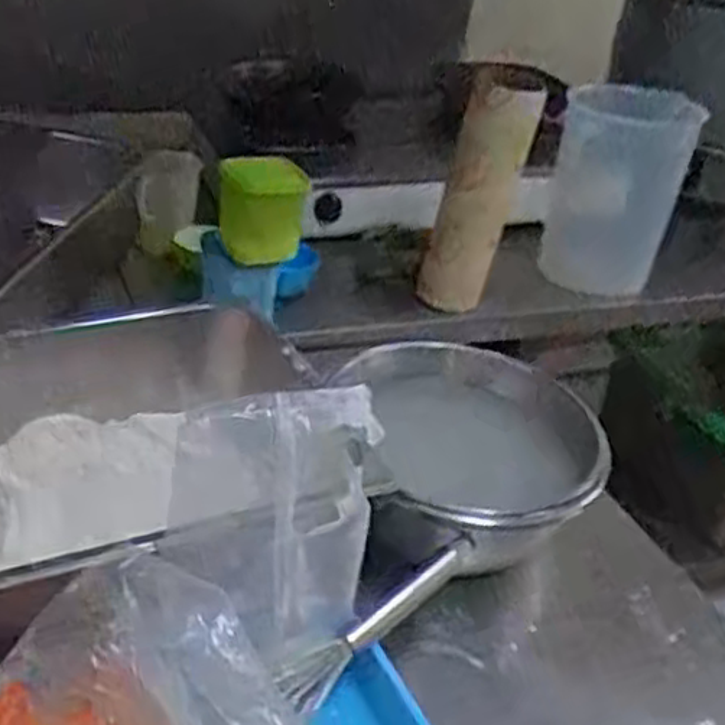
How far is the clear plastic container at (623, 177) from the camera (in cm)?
135.2
